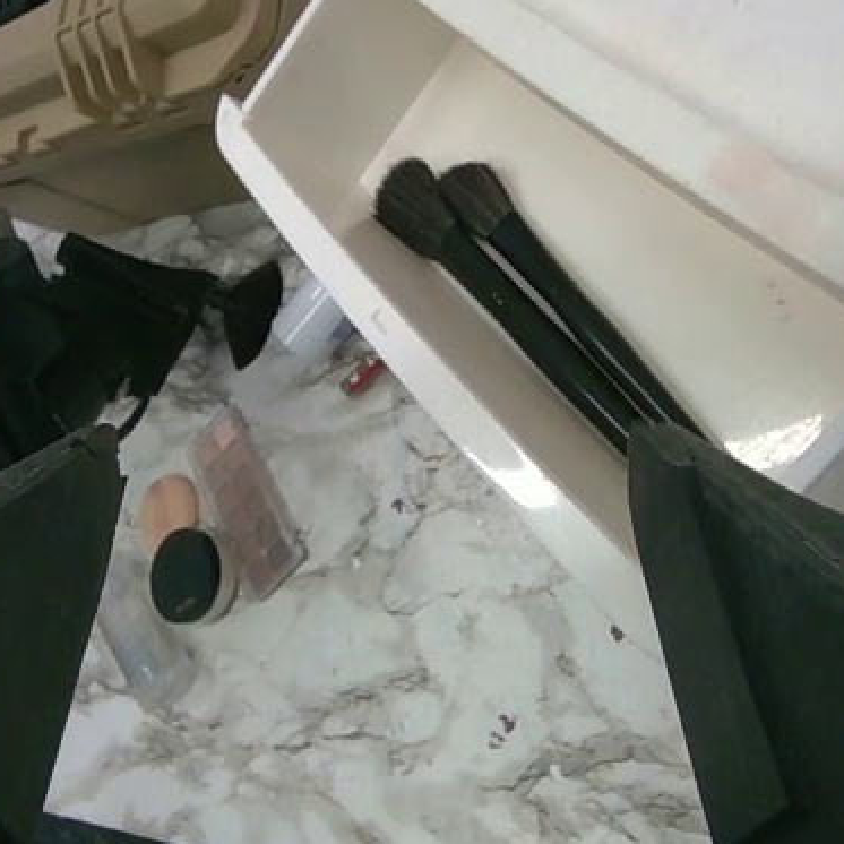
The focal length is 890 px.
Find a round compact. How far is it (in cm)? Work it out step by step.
Position in the image: (191, 573)
Opposite edges: (193, 530), (193, 623)
Apparent size = 623 - 530 = 93 px
Physical size ≈ 6.0 cm
Distance = focal length · physical size / apparent size = 890 · 6.0 / 93 = 57.4 cm
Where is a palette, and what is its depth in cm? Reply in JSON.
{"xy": [252, 517], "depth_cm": 59.4}
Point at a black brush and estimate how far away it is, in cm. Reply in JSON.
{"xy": [478, 197], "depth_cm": 32.5}
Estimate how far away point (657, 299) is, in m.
0.283
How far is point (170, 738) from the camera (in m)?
0.598
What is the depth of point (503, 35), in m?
0.236
